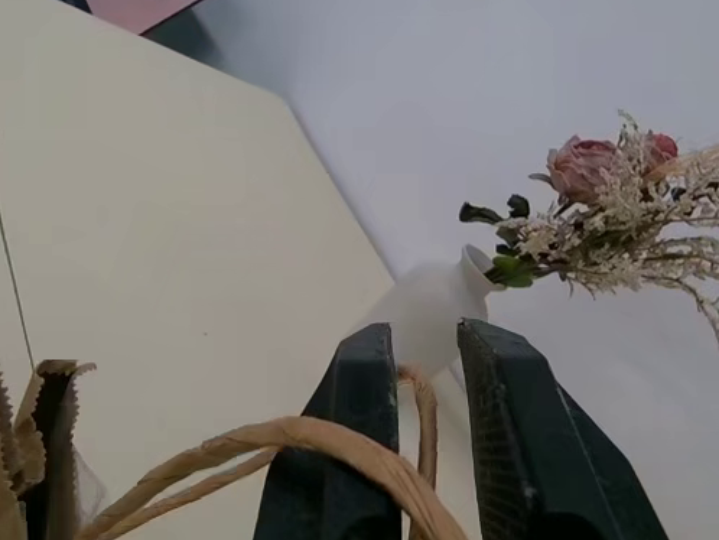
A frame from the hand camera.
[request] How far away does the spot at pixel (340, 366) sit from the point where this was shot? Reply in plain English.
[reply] Relative to the camera, the spot at pixel (340, 366) sits at a depth of 7.6 centimetres.
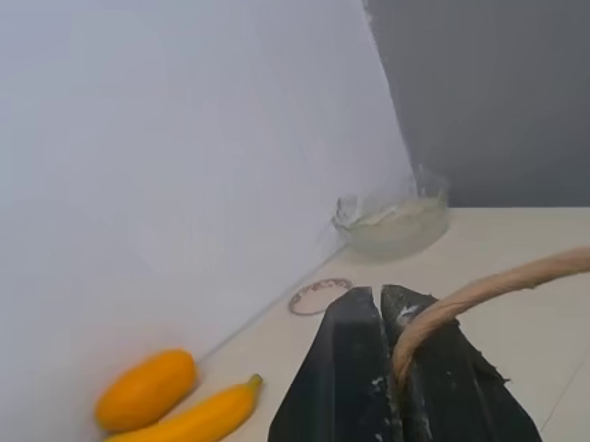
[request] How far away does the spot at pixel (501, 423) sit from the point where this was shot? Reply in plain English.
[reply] Relative to the camera, the spot at pixel (501, 423) sits at a depth of 6.0 centimetres.
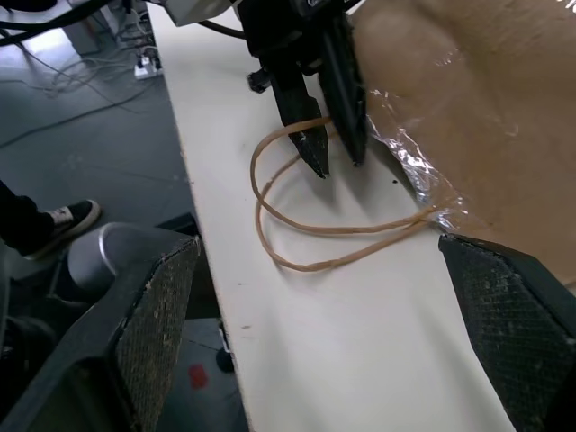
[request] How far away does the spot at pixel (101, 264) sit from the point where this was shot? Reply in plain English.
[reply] Relative to the camera, the spot at pixel (101, 264) sits at a depth of 34.3 centimetres.
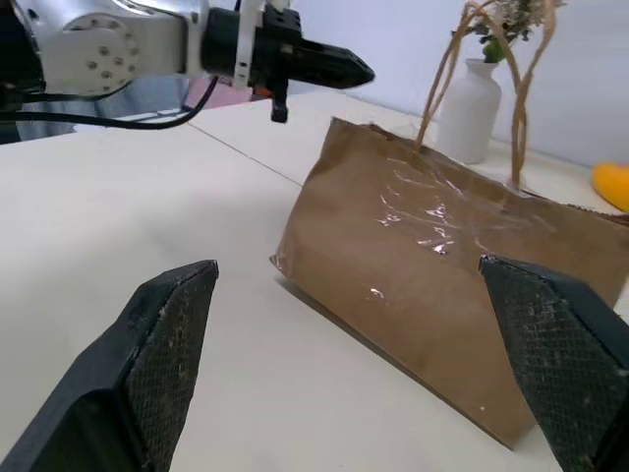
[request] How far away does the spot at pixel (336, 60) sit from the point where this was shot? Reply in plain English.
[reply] Relative to the camera, the spot at pixel (336, 60) sits at a depth of 29.8 centimetres.
